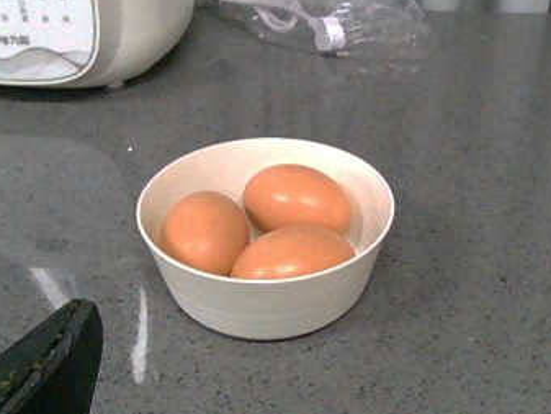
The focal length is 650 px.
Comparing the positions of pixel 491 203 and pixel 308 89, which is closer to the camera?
pixel 491 203

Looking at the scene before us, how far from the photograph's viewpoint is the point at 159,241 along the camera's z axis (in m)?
0.302

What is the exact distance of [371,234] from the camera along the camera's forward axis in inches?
12.21

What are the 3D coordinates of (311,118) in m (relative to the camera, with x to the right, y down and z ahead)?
(0.027, -0.066, 0.483)

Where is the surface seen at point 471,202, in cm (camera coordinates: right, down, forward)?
(11.7, -0.3, 38.3)

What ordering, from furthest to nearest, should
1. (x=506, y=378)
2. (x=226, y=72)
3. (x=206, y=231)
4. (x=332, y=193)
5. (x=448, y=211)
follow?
(x=226, y=72), (x=448, y=211), (x=332, y=193), (x=206, y=231), (x=506, y=378)

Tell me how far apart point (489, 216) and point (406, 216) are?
48 mm

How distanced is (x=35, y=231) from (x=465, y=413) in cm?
24.6

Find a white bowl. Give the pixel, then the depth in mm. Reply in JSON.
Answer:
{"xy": [264, 287], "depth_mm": 259}

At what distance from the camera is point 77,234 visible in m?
0.364

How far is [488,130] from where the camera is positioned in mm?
462

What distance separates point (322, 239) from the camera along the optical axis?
11.35 inches

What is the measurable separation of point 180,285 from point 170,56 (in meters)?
0.360

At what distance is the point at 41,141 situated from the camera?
458mm

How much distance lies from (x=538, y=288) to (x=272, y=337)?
135 millimetres

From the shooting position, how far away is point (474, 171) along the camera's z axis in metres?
0.414

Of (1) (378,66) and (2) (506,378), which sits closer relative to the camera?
(2) (506,378)

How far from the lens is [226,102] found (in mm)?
507
